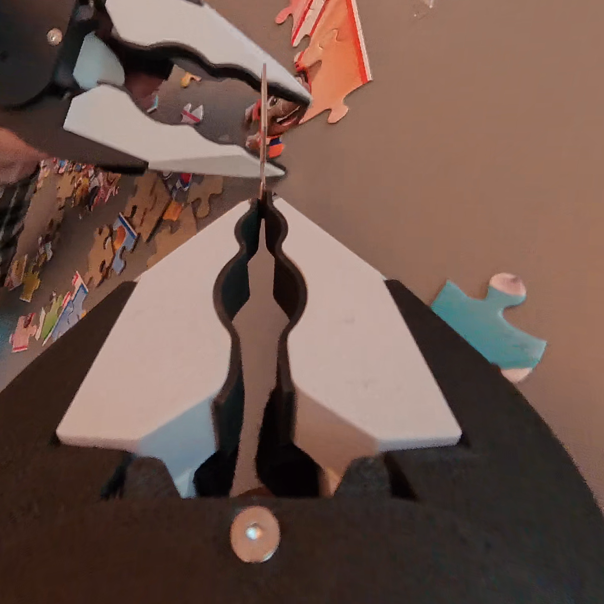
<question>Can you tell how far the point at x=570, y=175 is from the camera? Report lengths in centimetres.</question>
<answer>13.0 cm.</answer>
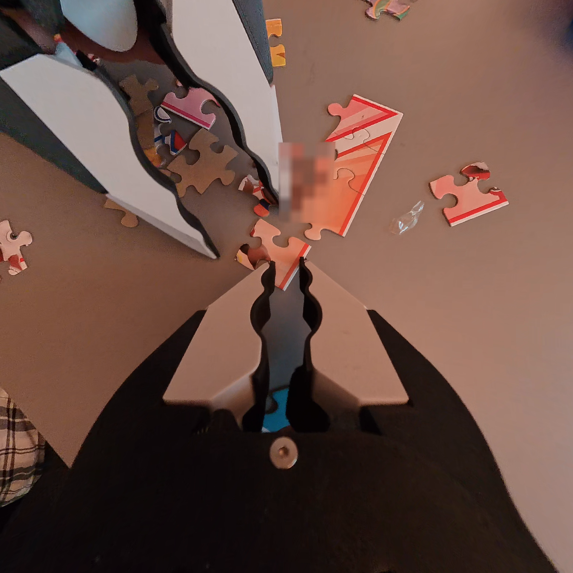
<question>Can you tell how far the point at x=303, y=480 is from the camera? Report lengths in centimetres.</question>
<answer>4.5 cm.</answer>
